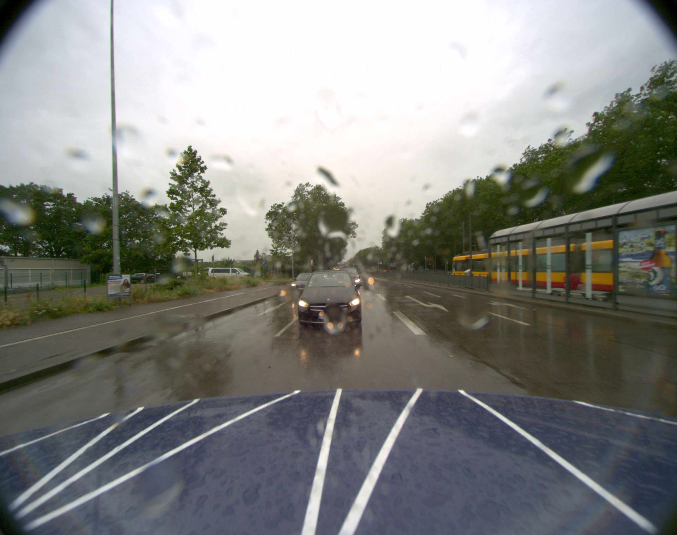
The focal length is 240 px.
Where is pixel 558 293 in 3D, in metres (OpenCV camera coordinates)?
(8.15, 0.86, 8.86)

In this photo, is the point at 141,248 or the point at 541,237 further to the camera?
the point at 141,248

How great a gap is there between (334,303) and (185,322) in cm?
491

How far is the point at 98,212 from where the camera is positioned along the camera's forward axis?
39996 mm

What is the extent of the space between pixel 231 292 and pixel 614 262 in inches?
705

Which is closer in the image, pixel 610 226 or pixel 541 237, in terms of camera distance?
pixel 610 226

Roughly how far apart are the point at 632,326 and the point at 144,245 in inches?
2008

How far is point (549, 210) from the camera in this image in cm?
4137

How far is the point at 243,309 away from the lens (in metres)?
10.4

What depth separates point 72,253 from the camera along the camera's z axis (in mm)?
41248

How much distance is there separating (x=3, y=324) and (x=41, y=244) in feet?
198

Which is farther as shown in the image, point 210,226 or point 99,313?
point 210,226

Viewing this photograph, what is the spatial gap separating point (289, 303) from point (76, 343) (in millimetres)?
7558

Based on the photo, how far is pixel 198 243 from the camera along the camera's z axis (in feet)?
46.7

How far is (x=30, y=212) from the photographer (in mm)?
36912

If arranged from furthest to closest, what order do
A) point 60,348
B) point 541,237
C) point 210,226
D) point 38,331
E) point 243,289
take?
point 243,289
point 210,226
point 541,237
point 38,331
point 60,348

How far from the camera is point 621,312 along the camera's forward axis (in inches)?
266

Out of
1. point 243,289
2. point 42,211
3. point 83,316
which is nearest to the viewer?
point 83,316

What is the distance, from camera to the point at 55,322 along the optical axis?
7.18 metres

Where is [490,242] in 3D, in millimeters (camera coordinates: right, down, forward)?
(7814, -1447, 12315)

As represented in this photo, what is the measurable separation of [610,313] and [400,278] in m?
22.8

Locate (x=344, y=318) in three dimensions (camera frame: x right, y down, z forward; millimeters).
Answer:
(115, 1307, 6458)

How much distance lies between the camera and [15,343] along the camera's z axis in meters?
5.31
